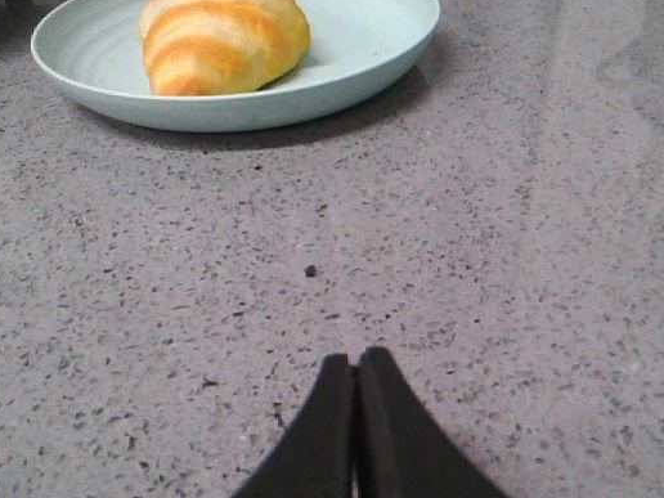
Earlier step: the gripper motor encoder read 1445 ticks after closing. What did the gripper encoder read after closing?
It read 1445 ticks.
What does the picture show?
A golden-brown piece of bread sits on a pale plate on a speckled countertop, with dark gripper fingers at the bottom edge.
i need the depth for the bread located at <224, 28>
about 285 mm
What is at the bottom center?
Dark gripper fingers
Tell me which of the spot at pixel <417, 77> and the spot at pixel <384, 62> sits nearer to the lens.
the spot at pixel <384, 62>
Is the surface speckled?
Yes, it is covered in dark speckles.
Does the camera see the spot at pixel <416, 288> at a greater distance than the spot at pixel <22, 469>? True or false?
true
